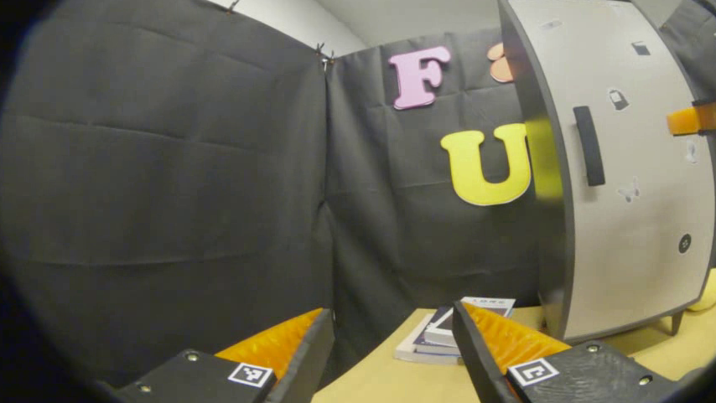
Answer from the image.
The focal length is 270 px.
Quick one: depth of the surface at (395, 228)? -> 112.6 cm
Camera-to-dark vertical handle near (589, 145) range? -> 30.0 cm
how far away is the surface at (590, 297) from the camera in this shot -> 32.4 cm
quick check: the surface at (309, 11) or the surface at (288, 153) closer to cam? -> the surface at (288, 153)
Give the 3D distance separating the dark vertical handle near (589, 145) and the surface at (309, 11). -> 249.2 cm
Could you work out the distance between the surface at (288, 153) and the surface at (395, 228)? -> 56.8 cm
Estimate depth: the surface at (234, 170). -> 84.0 cm
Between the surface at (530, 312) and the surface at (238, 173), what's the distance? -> 118.2 cm
